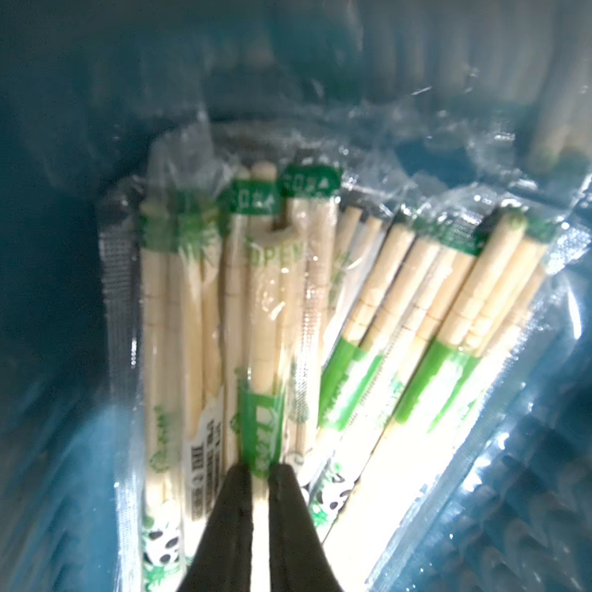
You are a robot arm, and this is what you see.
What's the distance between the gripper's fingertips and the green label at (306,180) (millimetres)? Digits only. 78
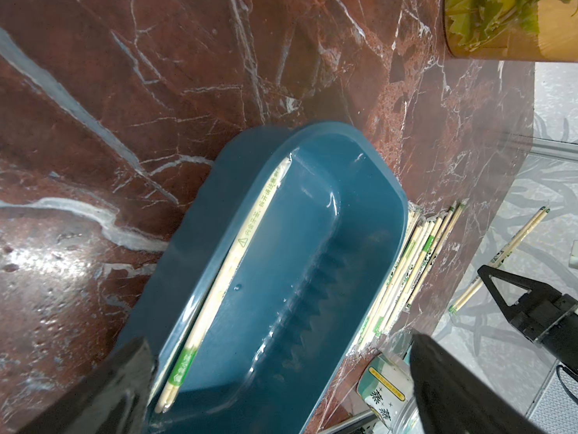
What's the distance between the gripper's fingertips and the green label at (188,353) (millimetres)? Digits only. 122
